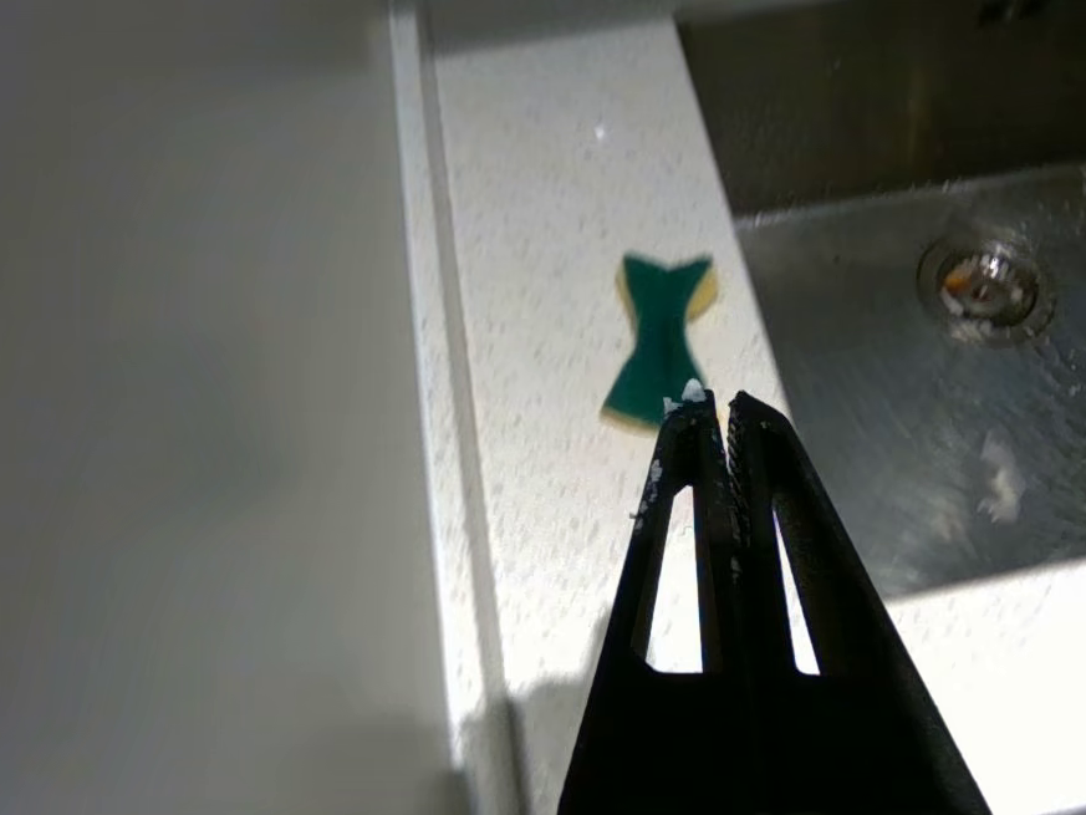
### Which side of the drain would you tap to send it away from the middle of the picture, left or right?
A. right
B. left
B

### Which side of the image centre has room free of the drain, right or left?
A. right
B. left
B

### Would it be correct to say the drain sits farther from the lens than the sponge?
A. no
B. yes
B

